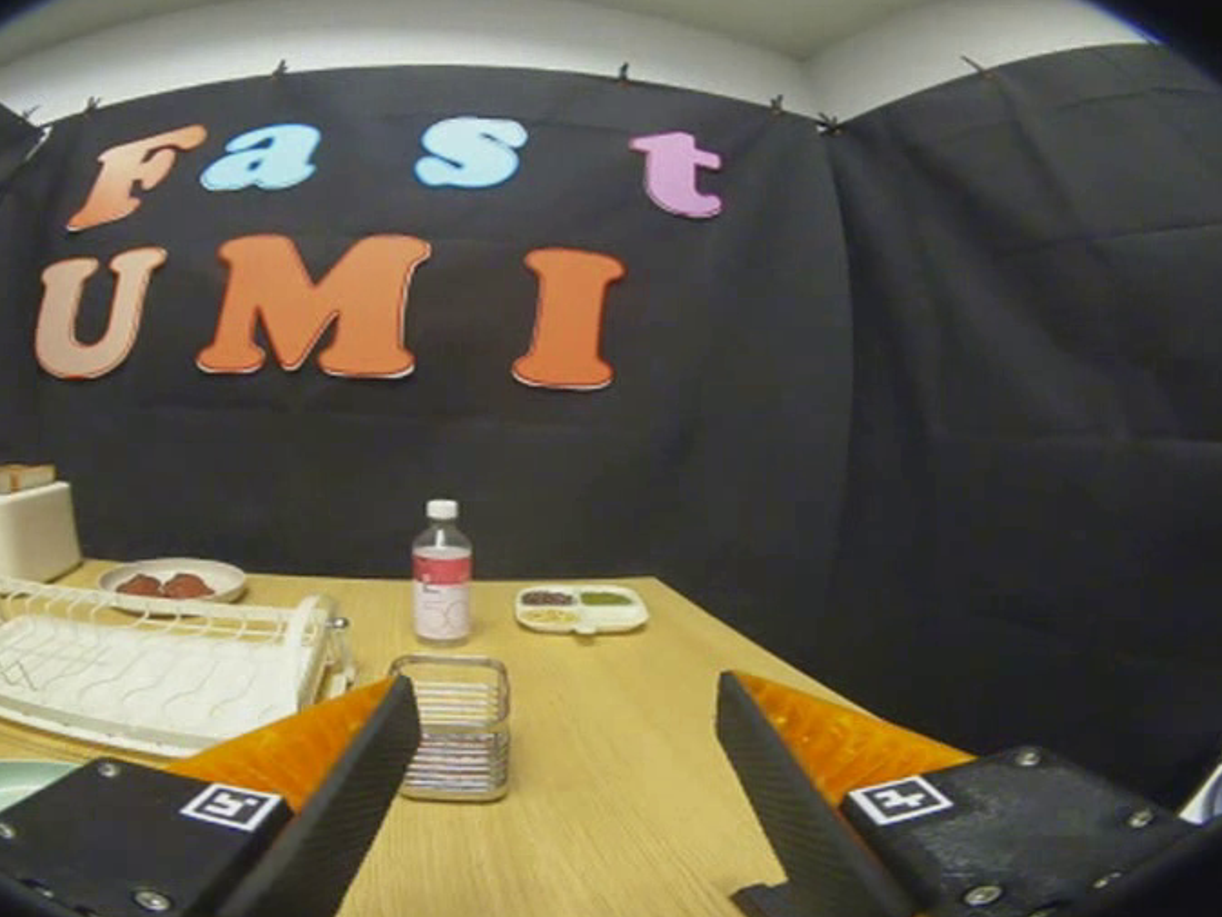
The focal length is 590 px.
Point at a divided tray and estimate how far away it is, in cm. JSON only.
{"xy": [581, 605], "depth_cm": 72.8}
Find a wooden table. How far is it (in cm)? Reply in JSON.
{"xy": [607, 857], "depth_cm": 27.0}
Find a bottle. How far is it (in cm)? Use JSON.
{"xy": [443, 574], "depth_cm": 57.7}
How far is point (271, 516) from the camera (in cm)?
82.1
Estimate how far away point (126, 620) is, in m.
0.520
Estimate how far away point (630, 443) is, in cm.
90.9
